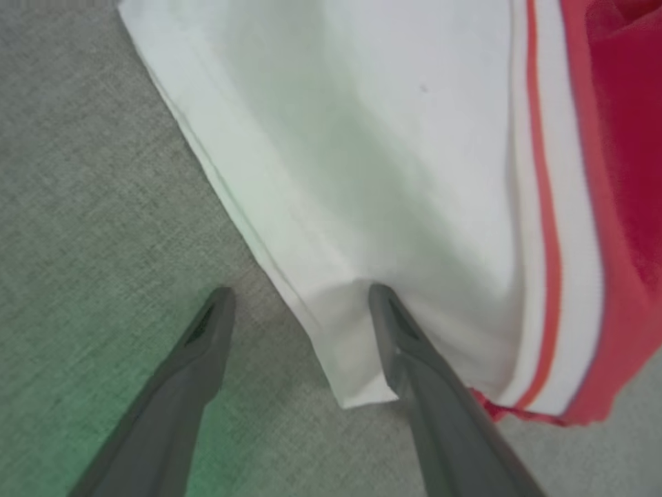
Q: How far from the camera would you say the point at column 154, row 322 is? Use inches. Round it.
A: About 4 in
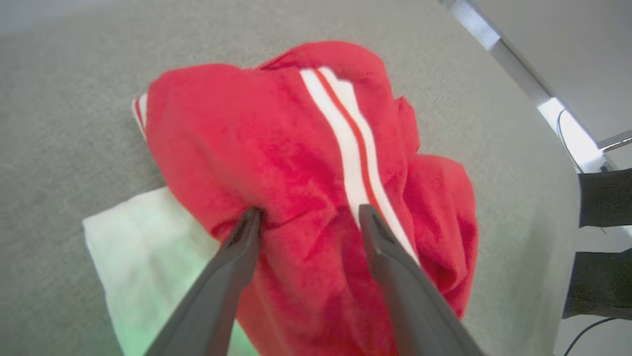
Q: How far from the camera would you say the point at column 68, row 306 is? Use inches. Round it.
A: About 4 in
